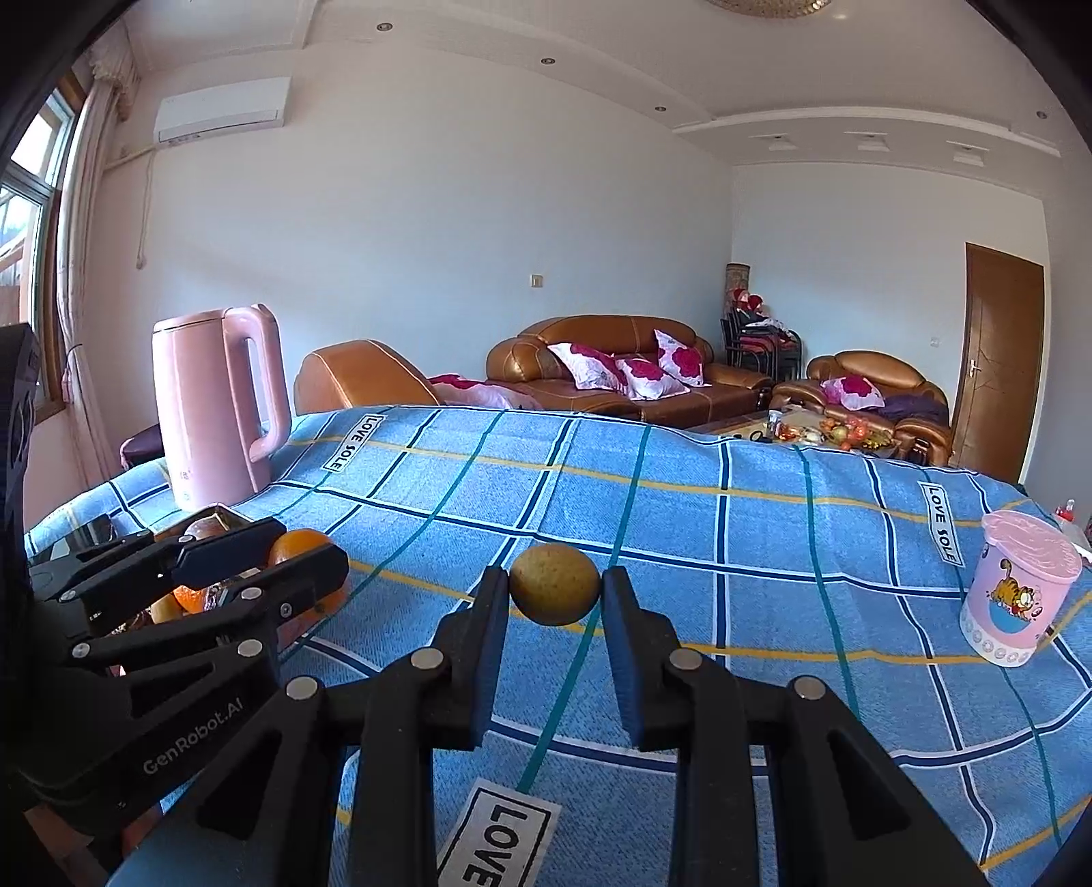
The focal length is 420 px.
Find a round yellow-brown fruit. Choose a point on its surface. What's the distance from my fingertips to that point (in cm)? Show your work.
Where the fingertips would meet: pixel (554, 585), depth ≈ 12.9 cm
Round yellow-brown fruit: pixel (551, 580), depth ≈ 11.4 cm
Forward = object depth − fingertip depth = 11.4 − 12.9 = -1.5 cm
Right of the fingertips ≈ -0.1 cm
Down from the fingertips ≈ -0.6 cm
Distance = √(forward² + right² + down²) = √((-1.5)² + (-0.1)² + (-0.6)²) = 1.6 cm
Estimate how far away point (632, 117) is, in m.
2.587
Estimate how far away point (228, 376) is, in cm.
33.7
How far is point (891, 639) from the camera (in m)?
0.187
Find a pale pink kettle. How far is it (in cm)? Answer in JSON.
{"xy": [218, 451], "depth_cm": 34.3}
